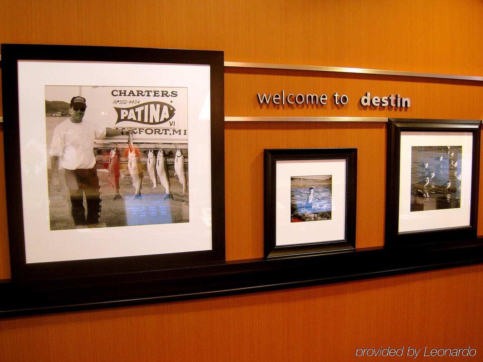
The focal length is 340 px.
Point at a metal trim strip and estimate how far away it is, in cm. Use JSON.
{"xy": [306, 120], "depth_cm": 111.2}
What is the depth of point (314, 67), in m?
1.11
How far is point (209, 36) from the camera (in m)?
1.05
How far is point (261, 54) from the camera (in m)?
1.08
